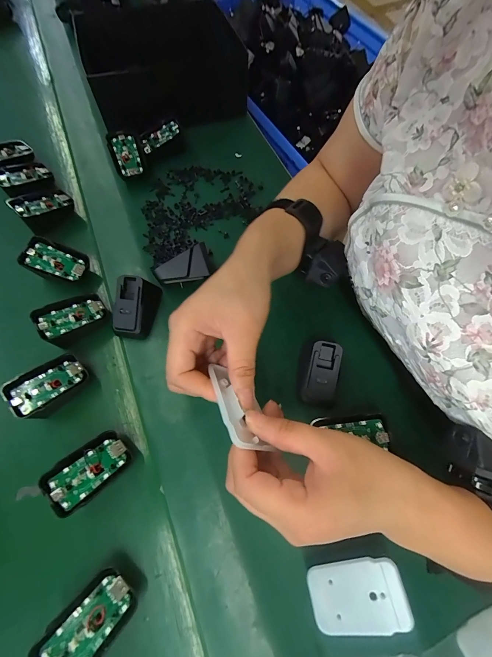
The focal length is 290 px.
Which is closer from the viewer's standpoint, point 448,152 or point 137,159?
point 448,152

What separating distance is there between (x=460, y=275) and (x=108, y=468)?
32.2 centimetres

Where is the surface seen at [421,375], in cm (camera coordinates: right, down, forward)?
(13.1, 3.5, 21.7)

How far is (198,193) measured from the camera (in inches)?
16.60

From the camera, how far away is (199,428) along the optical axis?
0.304 metres

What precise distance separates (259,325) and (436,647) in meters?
0.286

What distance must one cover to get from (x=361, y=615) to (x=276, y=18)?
3.072 feet

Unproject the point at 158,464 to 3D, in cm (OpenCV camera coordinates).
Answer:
(-8.6, 13.4, 28.7)

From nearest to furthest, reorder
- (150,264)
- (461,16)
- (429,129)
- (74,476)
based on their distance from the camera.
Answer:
1. (461,16)
2. (429,129)
3. (74,476)
4. (150,264)

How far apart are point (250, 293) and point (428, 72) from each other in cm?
17.6

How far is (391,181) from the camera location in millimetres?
195

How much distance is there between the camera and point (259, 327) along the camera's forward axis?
214 millimetres

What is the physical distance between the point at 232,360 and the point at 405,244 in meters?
0.139

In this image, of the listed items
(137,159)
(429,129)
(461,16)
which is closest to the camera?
(461,16)

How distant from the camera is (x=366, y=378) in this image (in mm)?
314

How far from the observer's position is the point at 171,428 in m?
0.300

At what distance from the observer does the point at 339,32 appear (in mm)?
653

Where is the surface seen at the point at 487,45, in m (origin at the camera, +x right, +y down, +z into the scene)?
(0.130, -0.152, 0.156)

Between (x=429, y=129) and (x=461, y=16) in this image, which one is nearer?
(x=461, y=16)

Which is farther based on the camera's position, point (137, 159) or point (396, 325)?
point (137, 159)

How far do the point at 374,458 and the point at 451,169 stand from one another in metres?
0.180

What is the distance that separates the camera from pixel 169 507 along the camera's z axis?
0.890 ft

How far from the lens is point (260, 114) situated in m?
0.488
